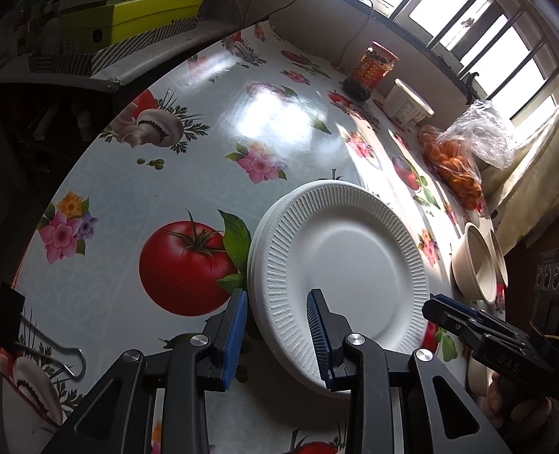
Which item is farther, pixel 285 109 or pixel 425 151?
pixel 425 151

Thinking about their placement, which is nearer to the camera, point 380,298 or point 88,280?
point 88,280

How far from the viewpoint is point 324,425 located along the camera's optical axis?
0.404ft

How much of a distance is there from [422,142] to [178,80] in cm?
53.2

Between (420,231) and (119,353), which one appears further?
(420,231)

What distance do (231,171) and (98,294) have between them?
0.146 meters

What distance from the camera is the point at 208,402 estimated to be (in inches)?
4.26

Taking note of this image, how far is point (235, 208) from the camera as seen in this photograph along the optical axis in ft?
0.595

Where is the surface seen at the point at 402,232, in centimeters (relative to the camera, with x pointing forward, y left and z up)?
(20.8, -12.3, -0.5)

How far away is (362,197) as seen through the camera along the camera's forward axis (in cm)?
20.2

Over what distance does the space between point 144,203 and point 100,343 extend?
4.16 inches

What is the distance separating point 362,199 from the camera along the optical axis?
20.2 cm

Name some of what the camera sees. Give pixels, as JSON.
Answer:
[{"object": "binder clip", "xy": [32, 334]}]

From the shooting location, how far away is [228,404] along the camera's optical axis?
112 mm

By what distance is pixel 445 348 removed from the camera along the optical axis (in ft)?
0.670

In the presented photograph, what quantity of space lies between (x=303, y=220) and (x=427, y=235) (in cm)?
22.6

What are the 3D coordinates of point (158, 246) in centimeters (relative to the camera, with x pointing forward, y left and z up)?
(14.4, 8.3, -1.3)

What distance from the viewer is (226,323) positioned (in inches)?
3.40
